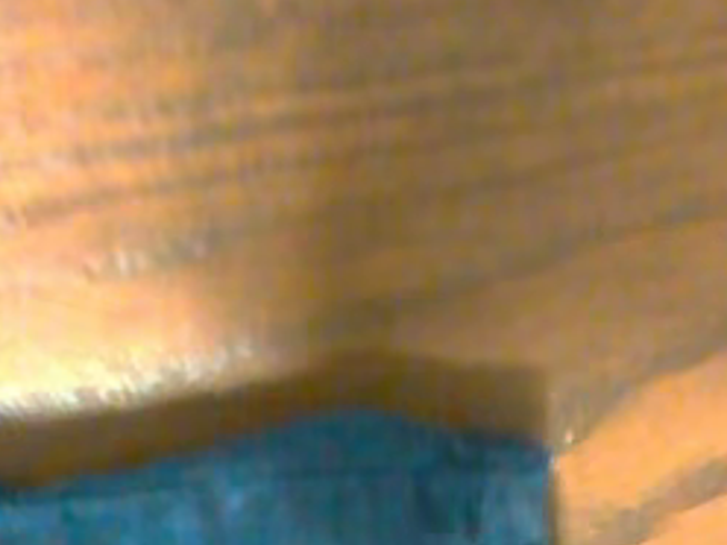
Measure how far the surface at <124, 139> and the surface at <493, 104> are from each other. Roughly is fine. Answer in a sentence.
It's about 57 mm.
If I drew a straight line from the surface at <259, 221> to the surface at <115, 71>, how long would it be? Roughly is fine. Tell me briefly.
30 mm or so.
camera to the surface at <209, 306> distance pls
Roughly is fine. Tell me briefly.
Maybe 158 mm.
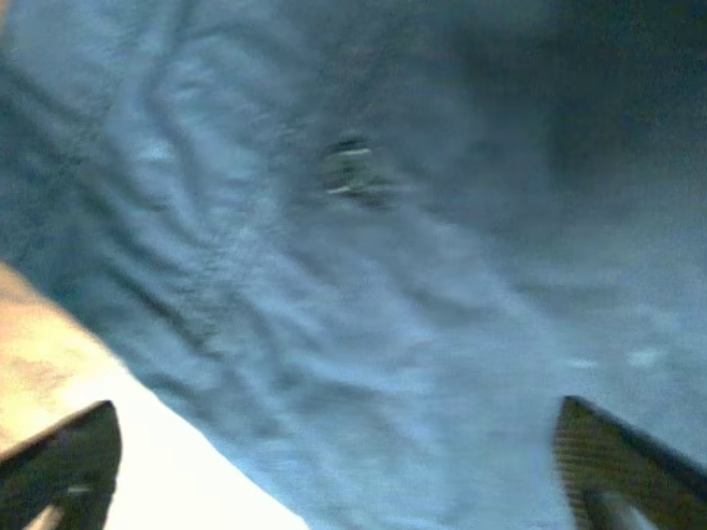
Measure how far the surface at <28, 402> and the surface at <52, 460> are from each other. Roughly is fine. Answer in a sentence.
It's about 167 mm.
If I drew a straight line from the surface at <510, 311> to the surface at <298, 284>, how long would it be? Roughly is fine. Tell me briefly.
81 mm or so.
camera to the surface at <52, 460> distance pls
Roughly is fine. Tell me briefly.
Maybe 71 mm.
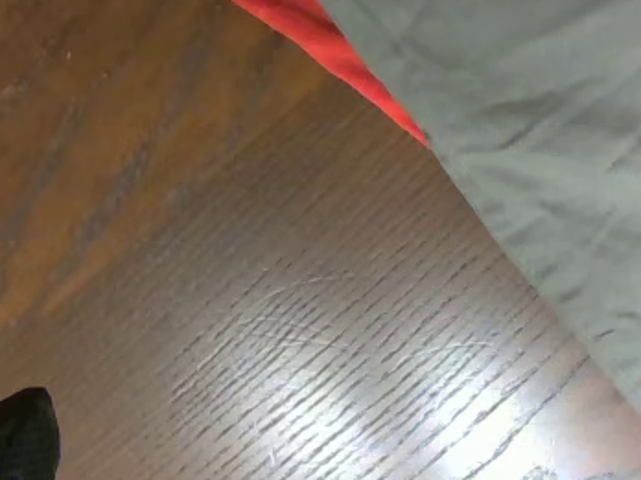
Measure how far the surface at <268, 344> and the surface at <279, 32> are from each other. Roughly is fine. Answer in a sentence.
It's about 114 mm.
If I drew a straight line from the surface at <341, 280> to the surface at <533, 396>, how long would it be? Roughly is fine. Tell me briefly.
93 mm or so.
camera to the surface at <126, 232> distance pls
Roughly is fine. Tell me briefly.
Maybe 216 mm.
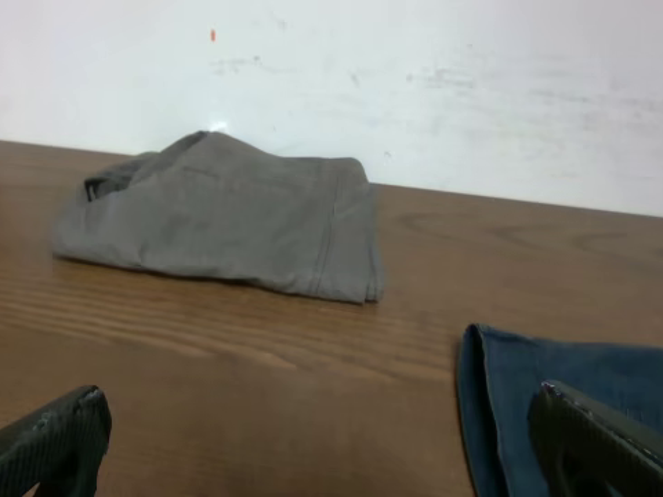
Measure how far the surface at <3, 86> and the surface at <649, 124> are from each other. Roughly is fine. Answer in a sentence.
It's about 813 mm.
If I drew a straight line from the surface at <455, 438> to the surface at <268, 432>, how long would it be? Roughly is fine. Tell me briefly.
118 mm or so.
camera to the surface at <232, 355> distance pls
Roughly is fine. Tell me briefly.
Maybe 326 mm.
